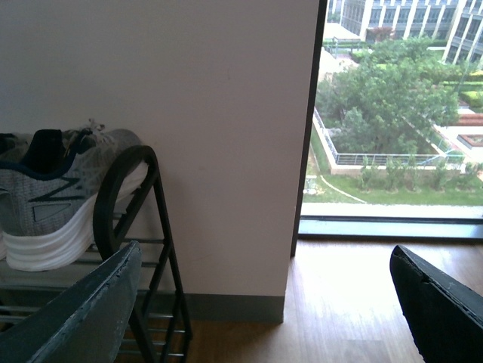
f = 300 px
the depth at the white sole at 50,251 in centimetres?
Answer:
Maybe 30.3 centimetres.
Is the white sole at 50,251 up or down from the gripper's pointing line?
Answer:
To aim directly at the white sole at 50,251, the end effector must shift, in its own frame, down.
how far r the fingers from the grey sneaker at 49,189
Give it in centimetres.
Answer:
28.1 centimetres in a straight line.
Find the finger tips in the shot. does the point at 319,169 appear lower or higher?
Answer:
The point at 319,169 is higher in the shot.
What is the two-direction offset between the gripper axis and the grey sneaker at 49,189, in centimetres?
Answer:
The alignment correction needed for the grey sneaker at 49,189 in gripper coordinates is 20.1 centimetres left and 8.3 centimetres down.
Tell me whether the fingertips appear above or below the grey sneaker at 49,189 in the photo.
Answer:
The fingertips appear below the grey sneaker at 49,189 in the photo.
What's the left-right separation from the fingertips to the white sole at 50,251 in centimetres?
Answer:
Roughly 20.2 centimetres left for the white sole at 50,251.
